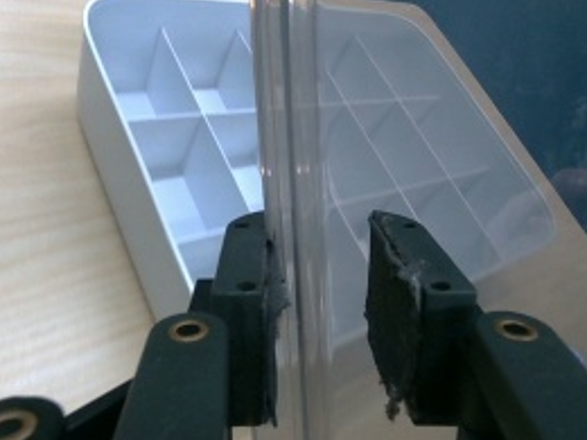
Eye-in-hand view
[request] How far away from the viewer does the tray at pixel <177, 93> sit? (Unit: centimetres) Round it. Return JSON.
[reply] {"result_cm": 33}
[request] When you look at this photo, can you tell me which of the two, point <402, 292> or point <129, 271>, is positioned farther away from the camera that took it? Return JSON.
[reply] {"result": "point <129, 271>"}
[request] Determine whether point <238, 285> is positioned at a distance of less than 3 centimeters from the camera. Return JSON.
[reply] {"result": false}
[request] From this vantage point, how far off is point <244, 280>? (Unit: centimetres) Round it. Return JSON.
[reply] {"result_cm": 8}
[request] What's the camera depth reading for point <34, 377>? (Unit: centimetres) Round it. Return JSON.
[reply] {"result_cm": 24}
[request] Which is nearer to the camera, would you say: point <19, 238> or point <197, 321>? Return JSON.
[reply] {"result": "point <197, 321>"}
[request] Q: distance between point <244, 280> and the tray at pixel <177, 93>? (Unit: centimetres) Round it. Return JSON.
[reply] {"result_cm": 27}
